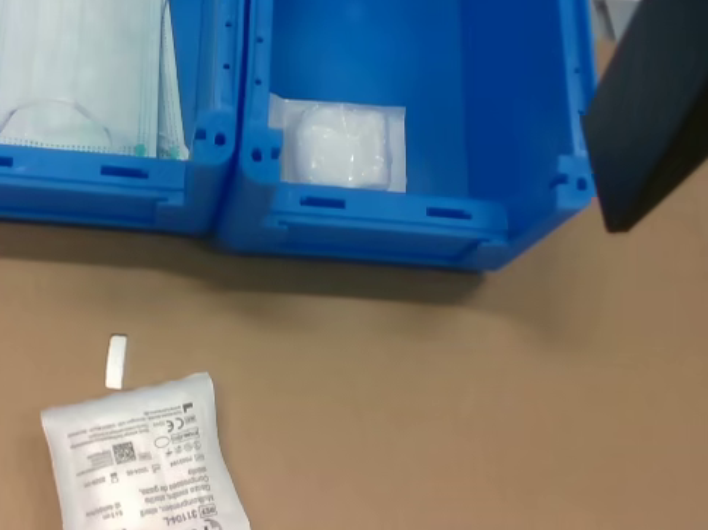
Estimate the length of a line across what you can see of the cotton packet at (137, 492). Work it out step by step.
True size ≈ 6.8 cm
Edge pixels: (62, 510), (228, 471)
Size in the image = √((228 − 62)² + (510 − 471)²) = 171 px
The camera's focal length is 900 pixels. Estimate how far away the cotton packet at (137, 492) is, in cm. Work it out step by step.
Depth = focal length × true size / size in the image = 900 × 6.8 / 171 = 35.8 cm
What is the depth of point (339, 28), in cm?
52.3
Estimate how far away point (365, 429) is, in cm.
42.1
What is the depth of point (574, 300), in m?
0.475
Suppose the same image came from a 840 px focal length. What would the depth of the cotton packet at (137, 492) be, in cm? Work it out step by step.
Depth = focal length × true size / size in the image = 840 × 6.8 / 171 = 33.4 cm
